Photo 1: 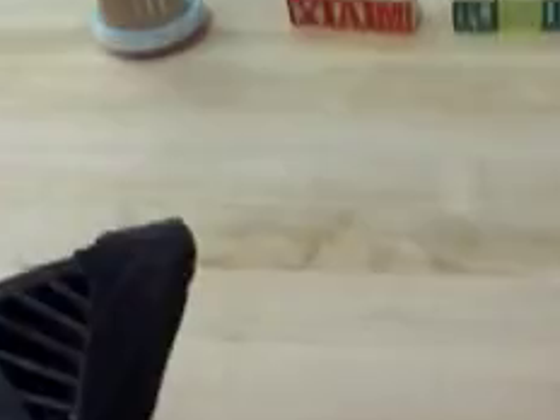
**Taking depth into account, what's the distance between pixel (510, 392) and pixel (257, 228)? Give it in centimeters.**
17.2 cm

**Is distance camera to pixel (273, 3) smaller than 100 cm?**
yes

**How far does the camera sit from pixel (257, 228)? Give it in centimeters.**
50.5 cm

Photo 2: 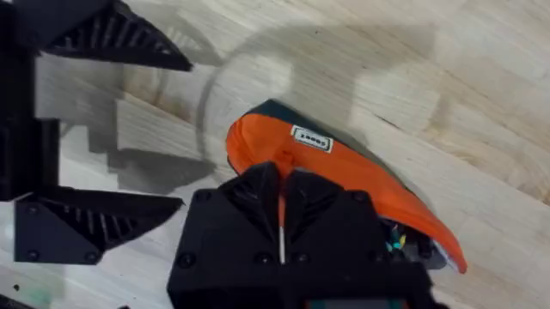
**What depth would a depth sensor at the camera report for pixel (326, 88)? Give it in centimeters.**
29.8 cm

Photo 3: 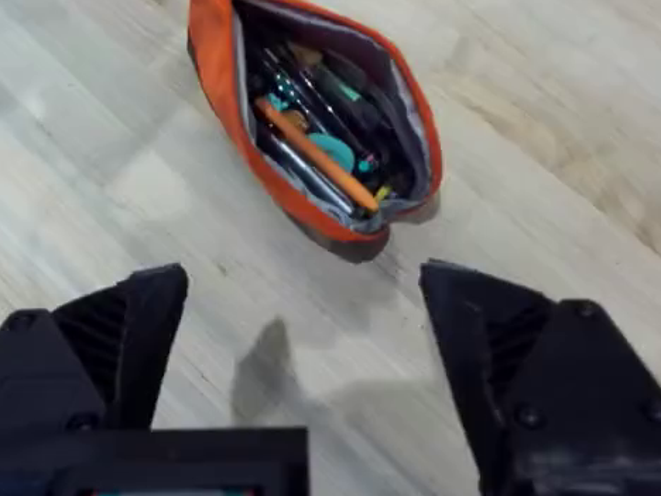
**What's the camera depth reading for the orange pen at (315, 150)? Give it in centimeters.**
33.6 cm

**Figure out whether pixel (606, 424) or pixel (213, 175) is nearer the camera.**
pixel (606, 424)

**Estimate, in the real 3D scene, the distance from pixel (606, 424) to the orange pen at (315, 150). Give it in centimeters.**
26.2 cm

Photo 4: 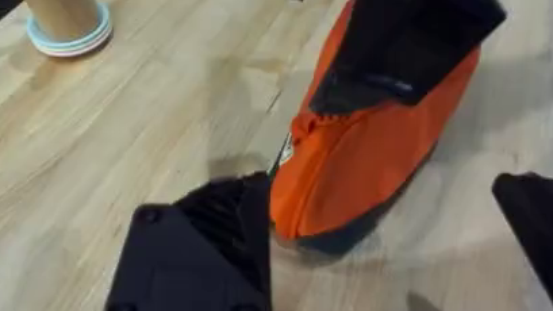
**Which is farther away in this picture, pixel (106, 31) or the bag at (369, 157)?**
pixel (106, 31)

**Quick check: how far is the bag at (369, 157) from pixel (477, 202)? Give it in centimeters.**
11.5 cm

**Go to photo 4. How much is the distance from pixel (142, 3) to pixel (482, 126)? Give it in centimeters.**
37.1 cm

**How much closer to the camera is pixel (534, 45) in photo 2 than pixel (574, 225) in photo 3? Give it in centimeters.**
8.6 cm

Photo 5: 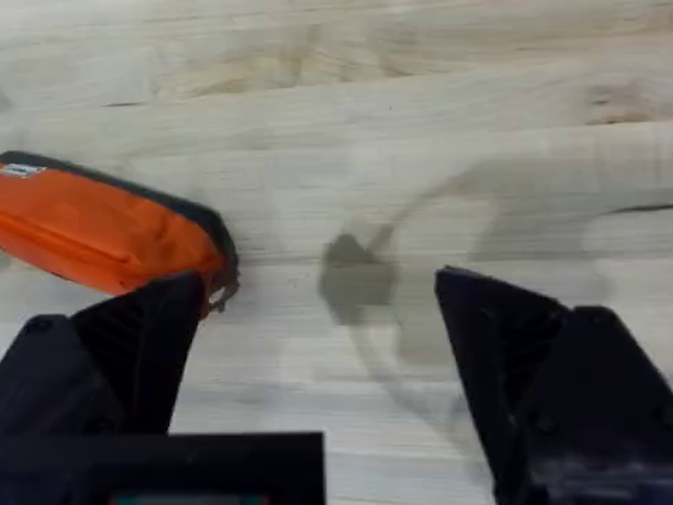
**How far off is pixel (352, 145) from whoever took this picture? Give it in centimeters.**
38.4 cm

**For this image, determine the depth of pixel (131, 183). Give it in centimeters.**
41.6 cm

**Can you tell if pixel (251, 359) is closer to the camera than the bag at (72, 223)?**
no

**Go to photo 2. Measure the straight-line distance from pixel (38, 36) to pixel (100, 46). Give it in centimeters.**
3.2 cm

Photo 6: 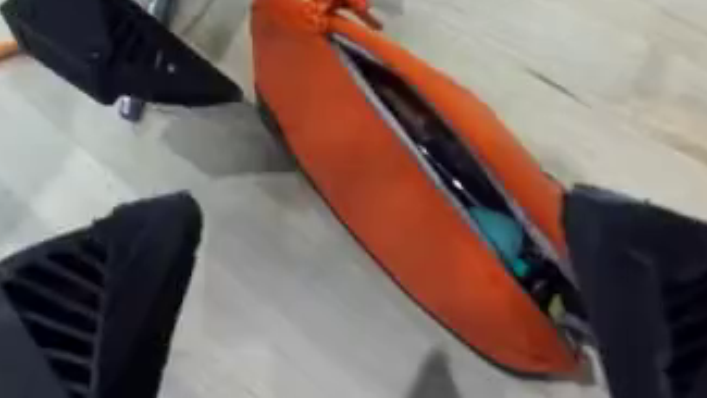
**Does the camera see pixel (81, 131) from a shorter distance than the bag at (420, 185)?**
no

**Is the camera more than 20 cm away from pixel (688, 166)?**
yes

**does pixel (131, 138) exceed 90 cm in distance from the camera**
no

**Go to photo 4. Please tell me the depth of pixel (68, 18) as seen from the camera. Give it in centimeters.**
45.3 cm

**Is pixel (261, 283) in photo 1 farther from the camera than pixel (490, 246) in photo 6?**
yes

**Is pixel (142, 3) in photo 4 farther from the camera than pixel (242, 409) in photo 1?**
yes

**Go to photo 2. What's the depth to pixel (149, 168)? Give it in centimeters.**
32.2 cm

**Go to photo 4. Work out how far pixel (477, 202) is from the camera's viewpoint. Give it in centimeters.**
38.6 cm

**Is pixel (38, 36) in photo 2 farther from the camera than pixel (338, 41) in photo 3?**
no

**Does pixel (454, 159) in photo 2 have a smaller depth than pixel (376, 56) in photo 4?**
no

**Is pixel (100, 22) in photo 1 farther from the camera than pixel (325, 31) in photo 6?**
yes

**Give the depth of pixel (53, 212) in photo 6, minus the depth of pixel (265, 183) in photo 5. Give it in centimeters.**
8.0 cm

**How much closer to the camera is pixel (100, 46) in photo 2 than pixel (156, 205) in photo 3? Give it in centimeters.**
18.6 cm

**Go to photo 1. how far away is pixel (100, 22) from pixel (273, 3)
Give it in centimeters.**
12.5 cm

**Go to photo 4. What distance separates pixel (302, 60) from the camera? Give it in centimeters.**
48.1 cm

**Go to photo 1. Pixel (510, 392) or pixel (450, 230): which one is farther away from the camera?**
pixel (450, 230)

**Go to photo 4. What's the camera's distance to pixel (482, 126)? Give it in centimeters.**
43.2 cm

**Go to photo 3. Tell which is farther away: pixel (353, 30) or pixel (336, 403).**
pixel (336, 403)

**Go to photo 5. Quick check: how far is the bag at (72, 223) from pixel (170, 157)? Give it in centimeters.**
10.1 cm

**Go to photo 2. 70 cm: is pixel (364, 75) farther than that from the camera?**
no

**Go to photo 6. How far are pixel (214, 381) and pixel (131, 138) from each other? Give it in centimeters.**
15.8 cm

